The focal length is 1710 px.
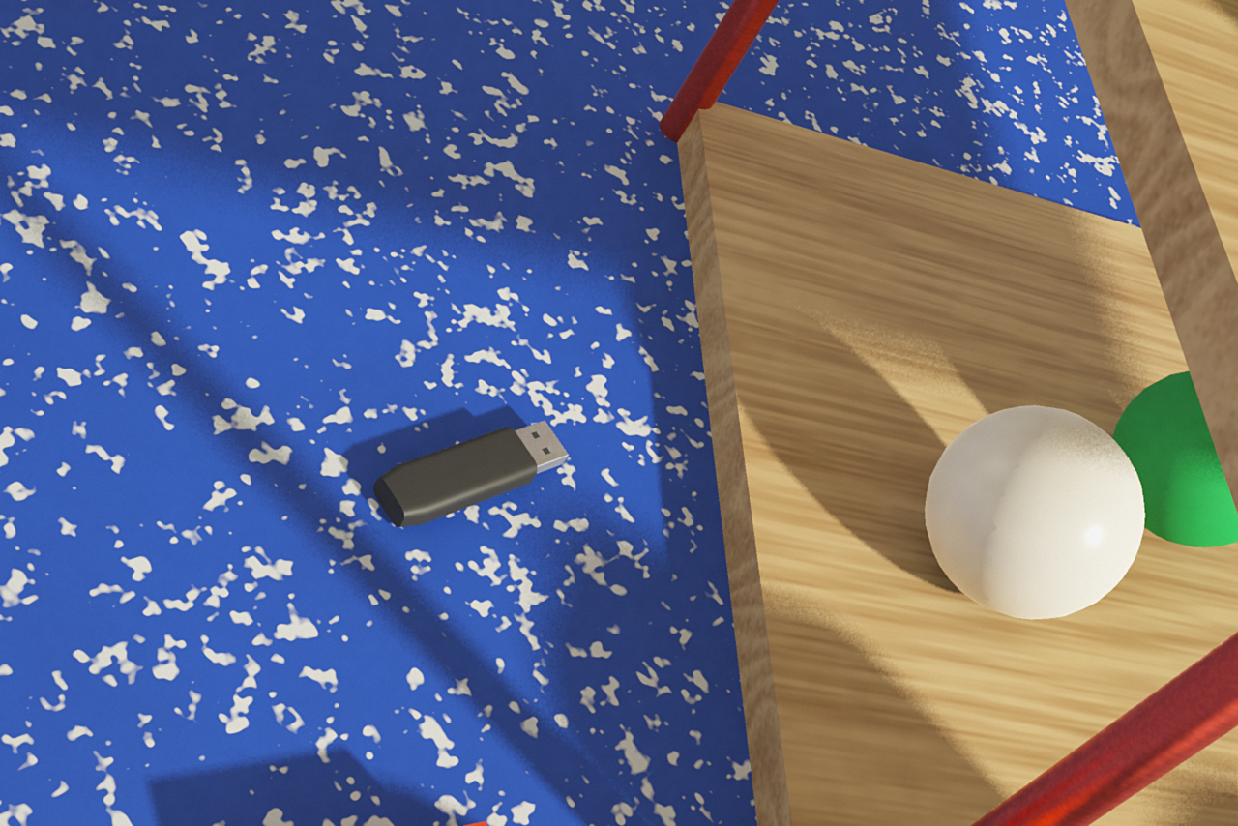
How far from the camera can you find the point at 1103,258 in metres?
0.59

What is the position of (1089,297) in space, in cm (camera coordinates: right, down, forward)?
(15.8, -3.9, 57.7)

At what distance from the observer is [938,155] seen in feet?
2.03

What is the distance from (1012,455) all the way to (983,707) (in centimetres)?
6.7

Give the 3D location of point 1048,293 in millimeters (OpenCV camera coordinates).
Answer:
(143, -40, 568)

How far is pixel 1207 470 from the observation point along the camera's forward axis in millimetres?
480

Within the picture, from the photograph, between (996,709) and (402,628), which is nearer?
(402,628)

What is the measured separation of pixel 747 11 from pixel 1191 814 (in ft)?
0.86

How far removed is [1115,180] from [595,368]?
0.28 metres

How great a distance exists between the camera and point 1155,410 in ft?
1.62

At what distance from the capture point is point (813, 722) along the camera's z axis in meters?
0.42

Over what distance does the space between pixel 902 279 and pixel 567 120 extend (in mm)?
117

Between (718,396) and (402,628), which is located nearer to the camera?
(402,628)

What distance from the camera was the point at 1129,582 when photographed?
500 mm

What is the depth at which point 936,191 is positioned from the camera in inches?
22.67

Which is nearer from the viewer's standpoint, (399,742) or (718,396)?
(399,742)

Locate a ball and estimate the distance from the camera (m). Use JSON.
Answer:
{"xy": [1034, 512], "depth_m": 0.429}

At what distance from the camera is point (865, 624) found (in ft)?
1.47
